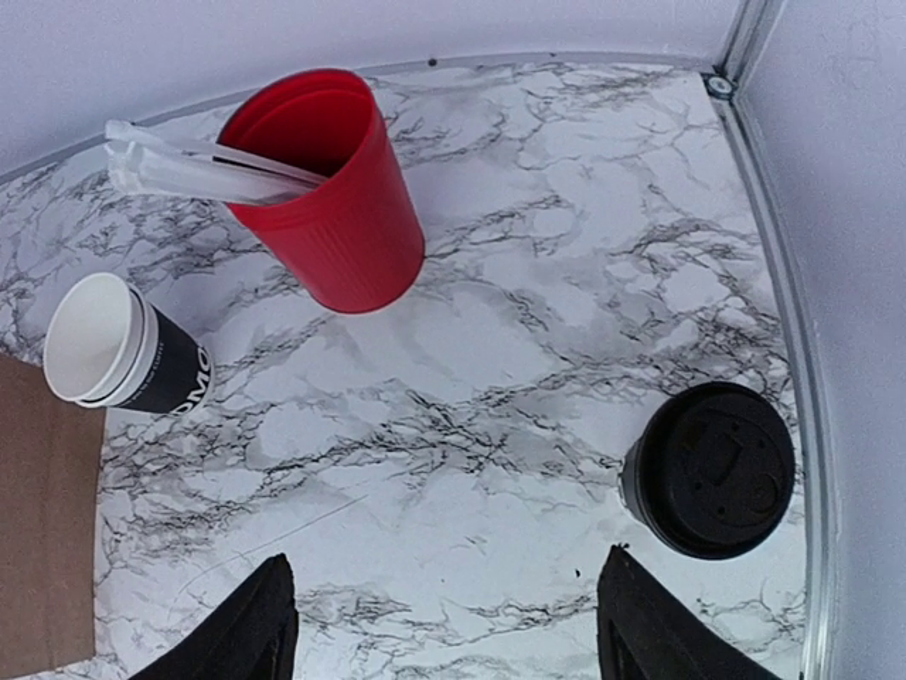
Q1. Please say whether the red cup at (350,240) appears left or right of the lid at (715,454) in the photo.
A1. Left.

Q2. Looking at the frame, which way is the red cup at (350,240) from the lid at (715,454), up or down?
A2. Up.

